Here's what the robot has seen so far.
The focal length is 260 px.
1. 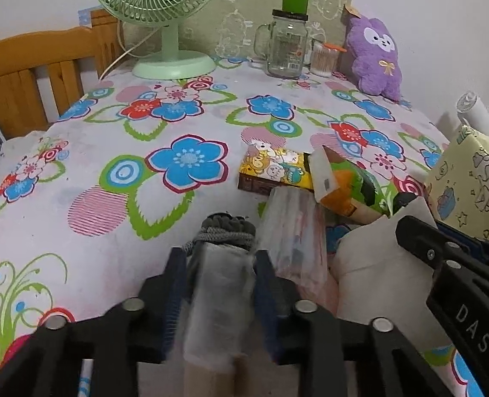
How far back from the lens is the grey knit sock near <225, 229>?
approx. 0.154 meters
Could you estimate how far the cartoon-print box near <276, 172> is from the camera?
approx. 0.220 meters
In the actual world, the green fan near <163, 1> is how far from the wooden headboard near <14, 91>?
approx. 0.593 meters
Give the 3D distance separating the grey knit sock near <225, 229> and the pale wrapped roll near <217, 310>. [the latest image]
approx. 0.054 meters
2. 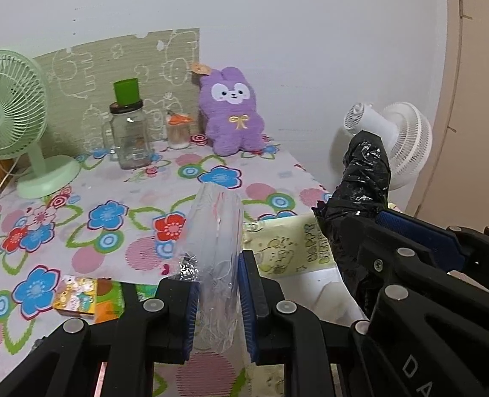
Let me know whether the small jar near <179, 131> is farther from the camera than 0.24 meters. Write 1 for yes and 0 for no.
1
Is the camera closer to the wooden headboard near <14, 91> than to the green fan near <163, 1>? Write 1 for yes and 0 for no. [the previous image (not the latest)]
0
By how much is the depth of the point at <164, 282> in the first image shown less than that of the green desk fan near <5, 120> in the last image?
0.201 meters
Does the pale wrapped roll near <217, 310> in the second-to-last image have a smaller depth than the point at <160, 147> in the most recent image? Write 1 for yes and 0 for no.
1
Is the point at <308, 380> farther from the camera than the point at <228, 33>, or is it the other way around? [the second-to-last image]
the point at <228, 33>
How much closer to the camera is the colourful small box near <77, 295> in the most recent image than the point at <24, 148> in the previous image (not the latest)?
0.137 meters
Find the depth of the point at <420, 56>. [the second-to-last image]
approx. 0.557 meters
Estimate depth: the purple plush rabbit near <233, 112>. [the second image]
approx. 0.547 meters
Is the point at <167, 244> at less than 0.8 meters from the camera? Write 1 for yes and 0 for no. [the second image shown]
1
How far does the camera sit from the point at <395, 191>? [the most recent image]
approx. 1.151 meters
